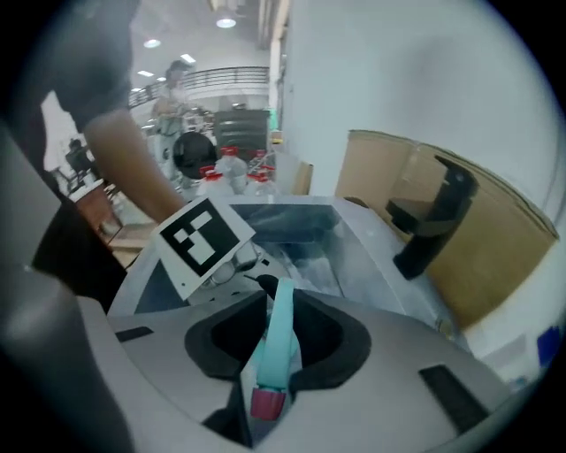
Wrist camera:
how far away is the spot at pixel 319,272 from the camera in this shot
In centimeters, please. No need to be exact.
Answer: 33
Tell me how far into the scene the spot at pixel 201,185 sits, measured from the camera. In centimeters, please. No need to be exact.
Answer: 77
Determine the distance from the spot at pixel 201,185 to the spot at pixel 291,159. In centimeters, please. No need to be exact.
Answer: 74
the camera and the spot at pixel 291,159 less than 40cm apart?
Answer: No.
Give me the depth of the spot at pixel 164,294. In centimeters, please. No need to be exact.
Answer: 17
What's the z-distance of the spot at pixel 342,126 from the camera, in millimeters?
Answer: 495
